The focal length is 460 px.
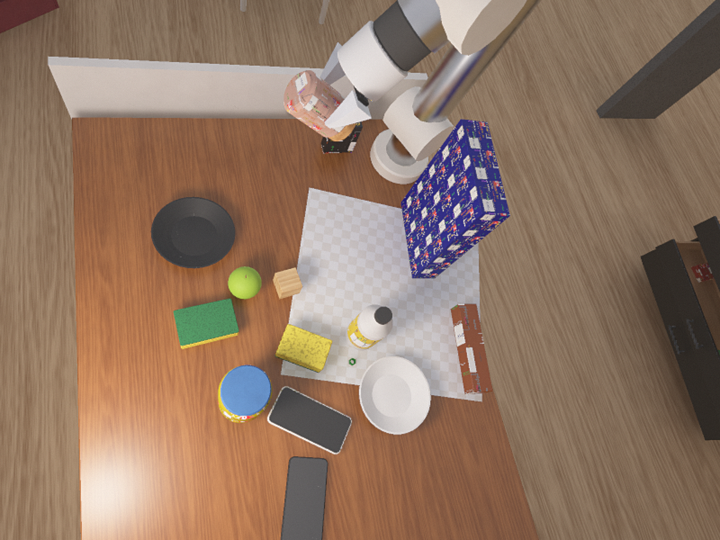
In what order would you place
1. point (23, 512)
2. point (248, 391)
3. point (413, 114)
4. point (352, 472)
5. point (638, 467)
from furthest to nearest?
point (638, 467)
point (23, 512)
point (413, 114)
point (352, 472)
point (248, 391)

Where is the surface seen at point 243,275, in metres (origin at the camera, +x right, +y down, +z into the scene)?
(-0.215, 0.011, 0.843)

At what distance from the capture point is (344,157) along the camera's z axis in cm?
107.7

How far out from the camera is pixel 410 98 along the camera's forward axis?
3.123 feet

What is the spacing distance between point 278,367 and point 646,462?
178.5cm

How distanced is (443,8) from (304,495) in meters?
0.755

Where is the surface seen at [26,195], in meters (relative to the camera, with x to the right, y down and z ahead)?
(-1.156, -0.257, 1.581)

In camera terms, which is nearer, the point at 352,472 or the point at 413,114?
the point at 352,472

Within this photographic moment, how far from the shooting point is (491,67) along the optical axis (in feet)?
8.281

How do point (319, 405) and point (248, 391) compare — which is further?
point (319, 405)

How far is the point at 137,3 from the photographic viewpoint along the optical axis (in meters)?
2.015

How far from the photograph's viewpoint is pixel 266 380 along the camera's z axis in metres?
0.723

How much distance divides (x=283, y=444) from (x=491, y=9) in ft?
2.382

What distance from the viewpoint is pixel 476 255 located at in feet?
3.538

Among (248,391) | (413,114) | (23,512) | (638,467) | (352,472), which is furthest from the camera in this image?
(638,467)

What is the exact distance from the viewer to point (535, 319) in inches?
78.17

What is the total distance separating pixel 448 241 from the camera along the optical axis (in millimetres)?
846

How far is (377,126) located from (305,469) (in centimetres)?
79.8

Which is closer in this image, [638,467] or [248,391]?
[248,391]

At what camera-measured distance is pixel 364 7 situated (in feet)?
7.930

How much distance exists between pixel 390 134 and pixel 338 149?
13.4 cm

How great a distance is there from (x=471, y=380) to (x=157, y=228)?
68.1cm

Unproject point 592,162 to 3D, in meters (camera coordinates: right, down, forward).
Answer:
(1.259, -0.582, 2.468)
